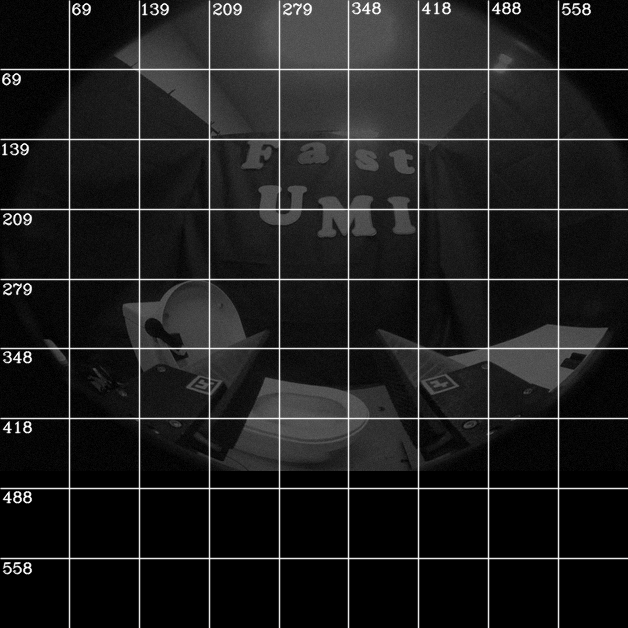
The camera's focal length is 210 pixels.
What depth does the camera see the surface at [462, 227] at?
about 1021 millimetres

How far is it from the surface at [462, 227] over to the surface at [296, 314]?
about 1119 millimetres

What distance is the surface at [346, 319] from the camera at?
about 1120 millimetres

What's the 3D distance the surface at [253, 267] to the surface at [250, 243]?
about 177 millimetres

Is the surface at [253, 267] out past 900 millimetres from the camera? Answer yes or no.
yes

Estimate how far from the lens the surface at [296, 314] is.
about 1128 millimetres

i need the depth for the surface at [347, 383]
about 954 millimetres

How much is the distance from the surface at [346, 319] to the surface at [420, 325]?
about 470 millimetres

